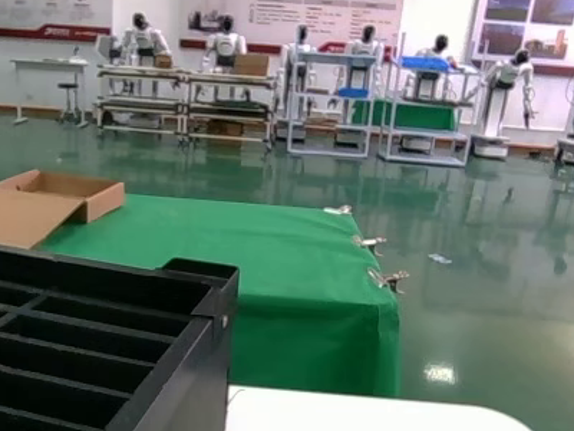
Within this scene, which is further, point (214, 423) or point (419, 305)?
point (419, 305)

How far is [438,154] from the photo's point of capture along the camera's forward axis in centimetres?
562.2

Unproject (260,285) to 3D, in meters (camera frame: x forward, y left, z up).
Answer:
(0.930, 0.045, -0.116)

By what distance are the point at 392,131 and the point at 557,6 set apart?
6.700ft

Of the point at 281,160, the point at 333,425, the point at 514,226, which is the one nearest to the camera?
the point at 333,425

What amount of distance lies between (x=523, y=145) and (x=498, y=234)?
2.621 metres

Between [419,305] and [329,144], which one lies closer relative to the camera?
[419,305]

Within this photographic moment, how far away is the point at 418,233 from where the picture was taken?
3512 mm

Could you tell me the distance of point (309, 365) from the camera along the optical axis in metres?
0.903

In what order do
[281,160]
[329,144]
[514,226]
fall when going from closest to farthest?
[514,226] < [281,160] < [329,144]

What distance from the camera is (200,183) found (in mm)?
3825

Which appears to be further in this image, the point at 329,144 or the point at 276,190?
the point at 329,144

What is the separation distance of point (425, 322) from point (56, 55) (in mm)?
5198

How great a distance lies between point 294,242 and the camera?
1.191 meters

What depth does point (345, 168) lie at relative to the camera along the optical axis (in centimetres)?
483.2

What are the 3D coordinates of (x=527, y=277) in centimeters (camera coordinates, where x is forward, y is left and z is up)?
(298.8, -121.9, -32.5)

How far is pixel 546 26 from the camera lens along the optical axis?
221.37 inches

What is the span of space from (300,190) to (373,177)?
0.911 metres

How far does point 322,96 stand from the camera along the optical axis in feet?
17.545

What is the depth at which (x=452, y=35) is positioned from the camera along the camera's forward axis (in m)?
5.691

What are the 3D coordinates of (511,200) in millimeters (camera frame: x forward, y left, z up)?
(4383, -1656, 102)

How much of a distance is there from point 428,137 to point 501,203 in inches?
51.71

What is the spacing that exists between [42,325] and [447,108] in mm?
4957
